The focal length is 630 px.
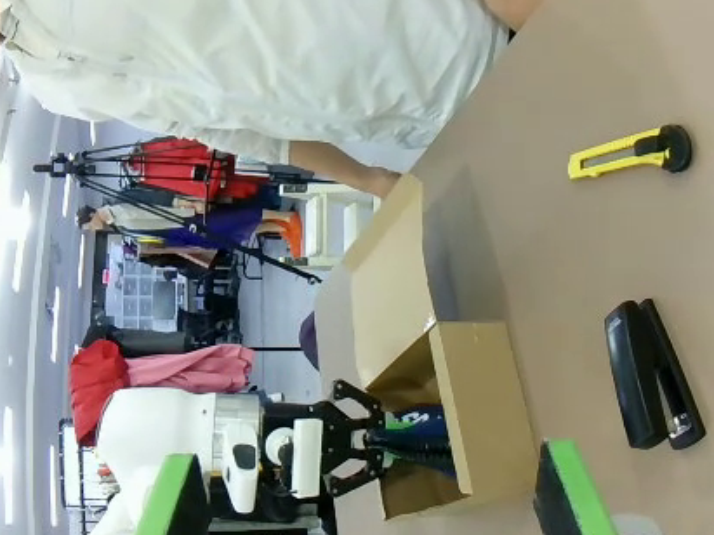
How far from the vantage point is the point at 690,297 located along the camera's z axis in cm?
42.8

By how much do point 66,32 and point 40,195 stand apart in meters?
5.533

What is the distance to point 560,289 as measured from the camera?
0.583 metres

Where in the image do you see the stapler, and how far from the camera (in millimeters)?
[655, 372], 431 millimeters

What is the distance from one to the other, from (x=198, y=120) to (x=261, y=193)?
11.991 ft

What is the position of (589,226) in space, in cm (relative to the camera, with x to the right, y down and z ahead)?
(21.0, -3.7, 54.1)

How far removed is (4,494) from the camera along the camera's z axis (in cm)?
468.2

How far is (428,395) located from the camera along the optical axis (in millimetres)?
844

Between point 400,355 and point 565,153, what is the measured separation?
30.0 cm

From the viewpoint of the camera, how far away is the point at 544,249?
60.6cm

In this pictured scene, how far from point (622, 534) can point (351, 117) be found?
0.605m

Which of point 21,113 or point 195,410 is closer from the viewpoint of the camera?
point 195,410

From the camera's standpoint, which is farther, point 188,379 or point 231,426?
point 188,379

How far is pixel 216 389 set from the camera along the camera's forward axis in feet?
7.686

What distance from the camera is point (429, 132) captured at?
891 mm

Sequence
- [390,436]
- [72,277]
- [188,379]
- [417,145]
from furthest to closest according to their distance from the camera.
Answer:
[72,277] → [188,379] → [417,145] → [390,436]

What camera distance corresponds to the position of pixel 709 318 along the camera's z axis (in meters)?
0.410

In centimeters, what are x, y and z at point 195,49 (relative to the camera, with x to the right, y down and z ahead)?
(-19.3, -26.1, 70.4)
